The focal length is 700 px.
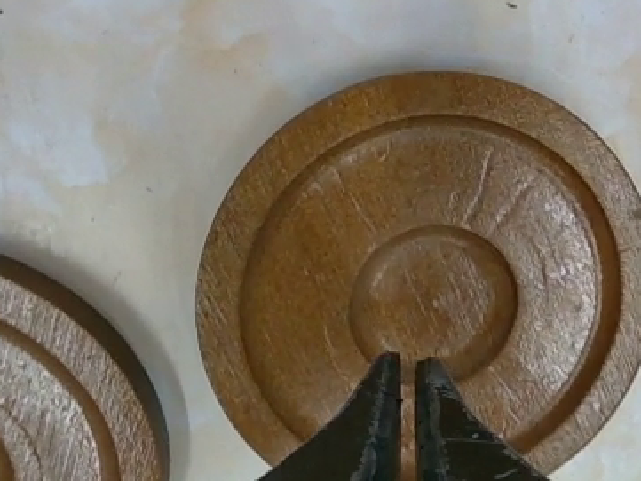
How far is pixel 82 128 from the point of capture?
0.159 metres

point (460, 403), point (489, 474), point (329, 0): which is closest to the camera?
point (489, 474)

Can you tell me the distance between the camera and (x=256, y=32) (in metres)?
0.155

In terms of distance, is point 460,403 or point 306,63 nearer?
point 460,403

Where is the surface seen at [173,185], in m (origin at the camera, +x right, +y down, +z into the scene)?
(-0.033, -0.012, 0.163)

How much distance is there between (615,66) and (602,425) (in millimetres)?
89

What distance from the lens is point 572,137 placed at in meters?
0.151

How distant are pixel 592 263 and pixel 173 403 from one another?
0.108 metres

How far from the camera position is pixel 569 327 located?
0.536 feet

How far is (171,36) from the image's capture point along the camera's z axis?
15.5 cm

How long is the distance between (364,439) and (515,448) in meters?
0.089

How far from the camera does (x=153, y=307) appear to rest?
169mm

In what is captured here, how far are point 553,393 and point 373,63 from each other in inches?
3.60

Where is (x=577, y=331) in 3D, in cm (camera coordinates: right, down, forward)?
(6.3, 2.2, 16.3)

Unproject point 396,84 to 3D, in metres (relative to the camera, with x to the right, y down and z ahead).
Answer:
(0.016, -0.033, 0.148)

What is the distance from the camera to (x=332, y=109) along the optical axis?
0.148 meters

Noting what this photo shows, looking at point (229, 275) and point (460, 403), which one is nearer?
point (460, 403)

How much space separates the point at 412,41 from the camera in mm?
156

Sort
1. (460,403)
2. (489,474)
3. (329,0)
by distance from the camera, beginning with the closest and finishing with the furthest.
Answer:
(489,474), (460,403), (329,0)

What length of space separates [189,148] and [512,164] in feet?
0.238

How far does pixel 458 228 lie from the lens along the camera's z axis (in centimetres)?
15.7

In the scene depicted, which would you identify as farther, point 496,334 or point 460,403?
point 496,334

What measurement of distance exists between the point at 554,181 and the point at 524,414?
5.9 centimetres
